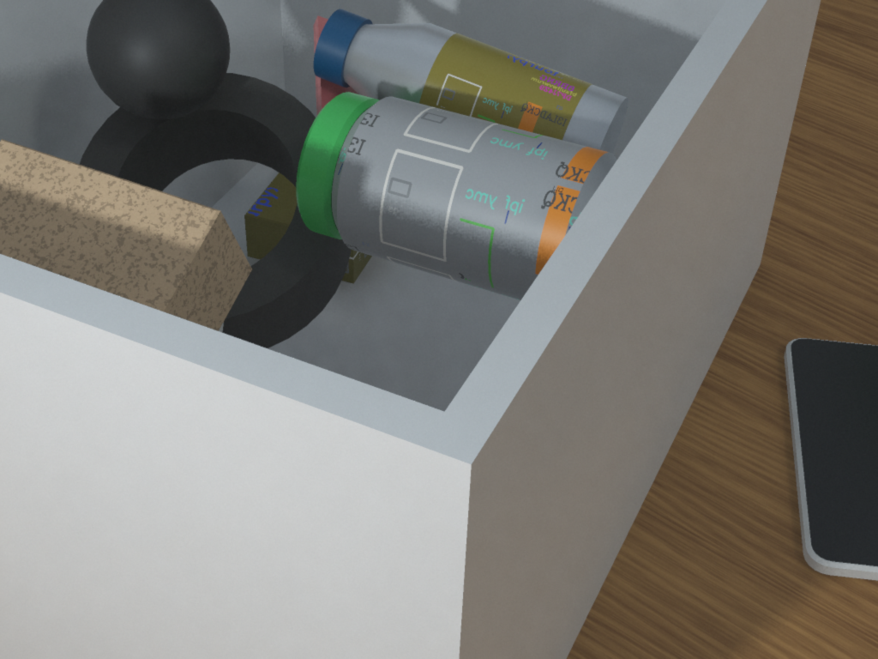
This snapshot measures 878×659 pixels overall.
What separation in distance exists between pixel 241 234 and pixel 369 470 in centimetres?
42.2

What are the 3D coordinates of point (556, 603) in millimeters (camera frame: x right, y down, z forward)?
(42, 98, 495)

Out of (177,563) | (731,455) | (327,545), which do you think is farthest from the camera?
(731,455)

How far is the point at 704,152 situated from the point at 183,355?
218mm

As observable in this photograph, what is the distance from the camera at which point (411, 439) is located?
1.101 ft

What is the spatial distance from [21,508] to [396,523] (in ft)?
0.478

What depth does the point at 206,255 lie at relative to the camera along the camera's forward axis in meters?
0.427

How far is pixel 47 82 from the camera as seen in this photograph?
1.977 ft

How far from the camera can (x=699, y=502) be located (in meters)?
0.618

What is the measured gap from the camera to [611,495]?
533mm

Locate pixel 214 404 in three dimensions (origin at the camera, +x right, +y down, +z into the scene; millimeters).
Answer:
(-58, 20, 361)

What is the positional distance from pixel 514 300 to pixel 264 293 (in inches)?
7.70

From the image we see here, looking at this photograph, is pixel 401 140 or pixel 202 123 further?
pixel 202 123

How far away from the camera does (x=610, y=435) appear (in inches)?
19.26

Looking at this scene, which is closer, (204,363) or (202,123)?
(204,363)

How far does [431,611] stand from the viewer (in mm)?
373

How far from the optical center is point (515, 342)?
363mm
